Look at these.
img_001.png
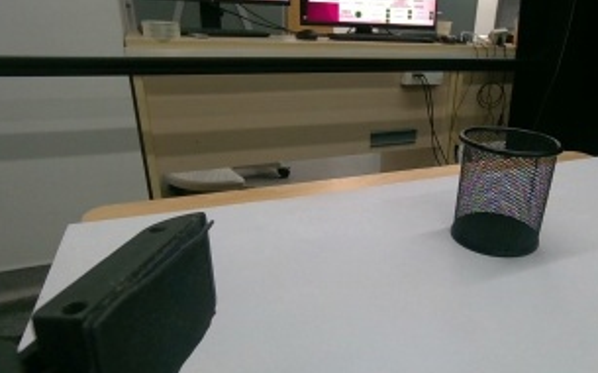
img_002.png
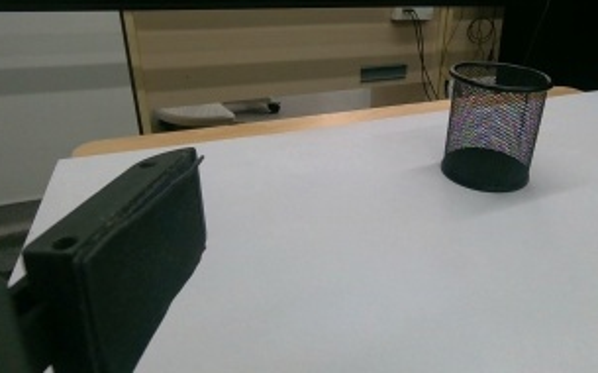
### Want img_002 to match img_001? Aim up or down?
up

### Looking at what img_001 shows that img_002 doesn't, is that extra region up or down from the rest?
up

